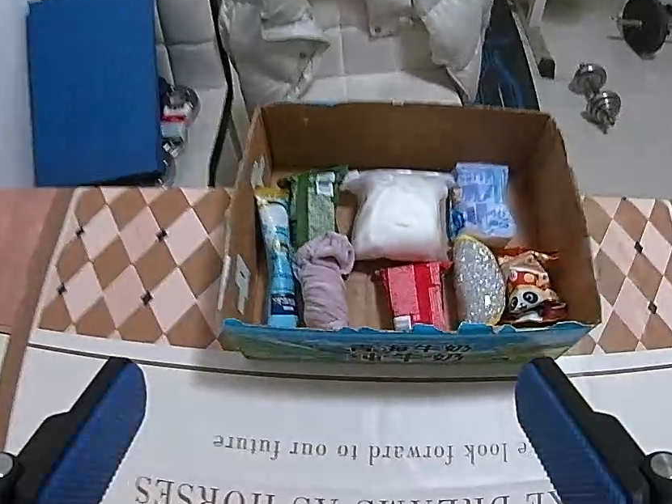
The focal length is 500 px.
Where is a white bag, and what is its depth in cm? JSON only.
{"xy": [401, 215], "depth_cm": 51.3}
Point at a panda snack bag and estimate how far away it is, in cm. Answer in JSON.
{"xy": [530, 294], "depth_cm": 46.6}
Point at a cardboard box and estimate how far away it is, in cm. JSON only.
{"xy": [567, 188], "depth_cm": 47.7}
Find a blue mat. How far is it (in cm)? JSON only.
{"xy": [93, 83], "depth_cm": 95.0}
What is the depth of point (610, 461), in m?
0.070
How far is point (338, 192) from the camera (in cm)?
54.6
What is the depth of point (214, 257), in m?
0.563
